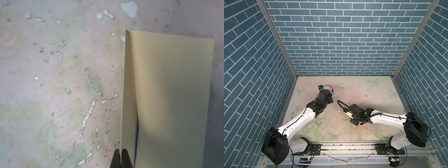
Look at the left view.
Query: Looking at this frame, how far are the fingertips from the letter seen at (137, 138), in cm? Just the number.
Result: 5.3
